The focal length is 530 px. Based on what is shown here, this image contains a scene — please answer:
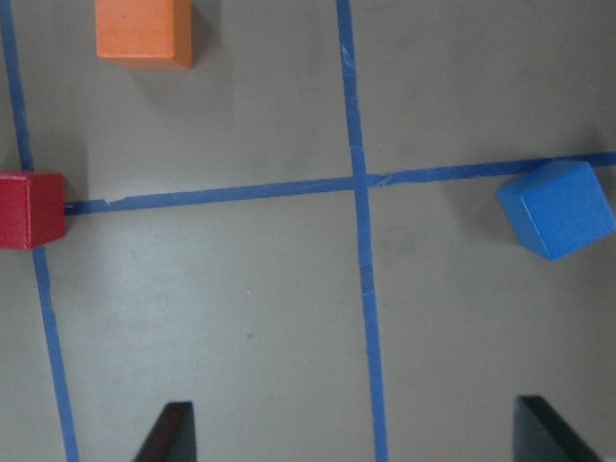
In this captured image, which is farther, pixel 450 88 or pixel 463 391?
pixel 463 391

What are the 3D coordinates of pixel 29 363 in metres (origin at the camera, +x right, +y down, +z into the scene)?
(-0.217, 0.103, 0.412)

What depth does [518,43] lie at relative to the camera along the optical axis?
36.7cm

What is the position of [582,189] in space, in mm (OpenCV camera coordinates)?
(174, -27, 332)

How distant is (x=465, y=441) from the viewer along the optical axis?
0.414 metres

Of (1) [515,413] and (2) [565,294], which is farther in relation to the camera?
(2) [565,294]

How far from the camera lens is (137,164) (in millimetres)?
387

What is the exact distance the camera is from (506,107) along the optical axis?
1.228 ft

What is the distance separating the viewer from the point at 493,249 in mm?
390

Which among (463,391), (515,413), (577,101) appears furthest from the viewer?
(463,391)

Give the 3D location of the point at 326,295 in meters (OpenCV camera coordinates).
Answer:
(0.014, 0.049, 0.399)

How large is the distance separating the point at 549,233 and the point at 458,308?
94mm

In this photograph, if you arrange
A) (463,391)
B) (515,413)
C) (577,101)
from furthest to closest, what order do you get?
(463,391) → (577,101) → (515,413)

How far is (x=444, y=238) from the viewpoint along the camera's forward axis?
1.279ft

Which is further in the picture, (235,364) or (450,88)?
(235,364)

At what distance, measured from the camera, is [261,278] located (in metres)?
0.398

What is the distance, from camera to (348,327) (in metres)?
0.402

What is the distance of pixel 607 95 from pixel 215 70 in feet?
0.921

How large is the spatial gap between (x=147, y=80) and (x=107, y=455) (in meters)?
0.294

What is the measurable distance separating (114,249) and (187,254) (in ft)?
0.180

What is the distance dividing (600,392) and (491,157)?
20.3 cm

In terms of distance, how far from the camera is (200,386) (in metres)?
0.412

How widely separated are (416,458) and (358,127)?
0.860 ft
